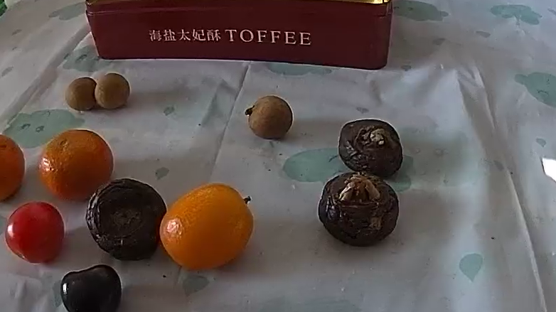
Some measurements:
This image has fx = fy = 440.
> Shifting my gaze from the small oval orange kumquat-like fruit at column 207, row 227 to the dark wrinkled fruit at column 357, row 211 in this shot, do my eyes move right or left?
right
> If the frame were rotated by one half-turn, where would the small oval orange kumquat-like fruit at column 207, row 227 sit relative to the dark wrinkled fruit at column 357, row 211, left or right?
right
